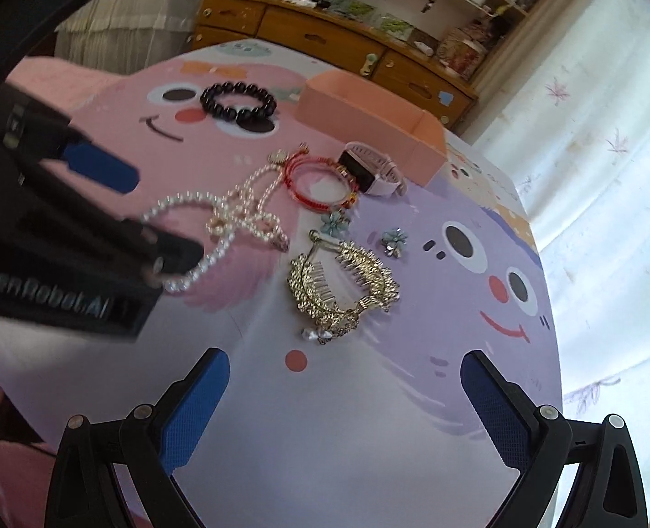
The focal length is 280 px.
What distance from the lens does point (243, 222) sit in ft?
0.631

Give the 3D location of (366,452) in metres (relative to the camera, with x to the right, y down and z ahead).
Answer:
(0.022, 0.109, 0.135)

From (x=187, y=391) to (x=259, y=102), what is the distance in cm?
32.4

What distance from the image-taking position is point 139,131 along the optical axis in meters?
0.207

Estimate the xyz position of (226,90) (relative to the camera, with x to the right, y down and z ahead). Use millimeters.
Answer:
(-126, -214, 282)

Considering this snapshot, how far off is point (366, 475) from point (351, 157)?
0.251 m

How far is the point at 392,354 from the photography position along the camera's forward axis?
17.7 centimetres

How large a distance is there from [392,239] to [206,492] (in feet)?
0.721

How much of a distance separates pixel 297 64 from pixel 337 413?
544 millimetres

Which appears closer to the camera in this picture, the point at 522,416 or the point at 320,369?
the point at 522,416

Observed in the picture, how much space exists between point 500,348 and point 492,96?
82.7 centimetres

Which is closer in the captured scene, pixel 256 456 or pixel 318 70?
pixel 256 456

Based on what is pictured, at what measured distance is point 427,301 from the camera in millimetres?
213

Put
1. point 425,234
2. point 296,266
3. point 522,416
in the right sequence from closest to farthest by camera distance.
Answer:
point 522,416, point 296,266, point 425,234

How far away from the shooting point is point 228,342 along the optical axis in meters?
0.145

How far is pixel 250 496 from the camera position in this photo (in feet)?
0.335

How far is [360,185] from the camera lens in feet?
0.826

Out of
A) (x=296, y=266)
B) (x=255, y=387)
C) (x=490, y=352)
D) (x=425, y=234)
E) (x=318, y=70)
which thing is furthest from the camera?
(x=318, y=70)

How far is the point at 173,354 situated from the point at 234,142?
19.6 centimetres

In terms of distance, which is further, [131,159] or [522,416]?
[131,159]

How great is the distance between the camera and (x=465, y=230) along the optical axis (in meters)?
0.297

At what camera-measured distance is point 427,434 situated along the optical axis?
151 mm

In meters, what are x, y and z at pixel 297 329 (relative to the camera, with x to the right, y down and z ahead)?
(-0.017, 0.039, 0.164)
